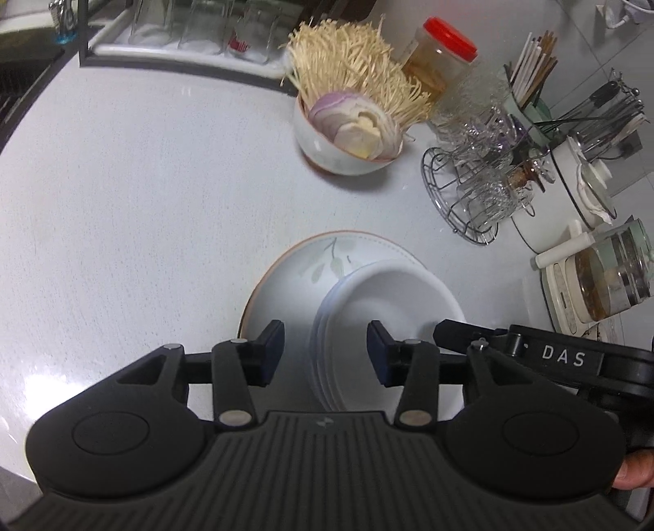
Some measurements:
Q: Straight-line distance, the red-lidded jar at pixel column 440, row 57 to the white pot at pixel column 568, row 196?
A: 11.8 inches.
Q: How far into the scene is the white pot at pixel column 568, row 196, counting from the camera?
A: 15.0 inches.
Q: What is the distance between point column 528, row 404 and the pale speckled worktop at pixel column 143, row 204, measured point to point?
A: 10.6 inches.
Q: Is the pale speckled worktop at pixel column 143, row 204 in front of the red-lidded jar at pixel column 440, row 57, as seen from the camera?
A: Yep.
Q: What's nearer the camera in this picture, point column 507, row 194 or point column 538, row 382?
A: Point column 538, row 382.
Q: How much more distant from the viewpoint is point column 286, row 139 than point column 528, row 404?
A: 10.1 inches.
Q: What's the length of the vector from point column 507, row 194 to point column 535, row 291?
A: 9.2 inches.
Q: More than 30 inches between the camera and point column 535, row 291?
A: Nope.
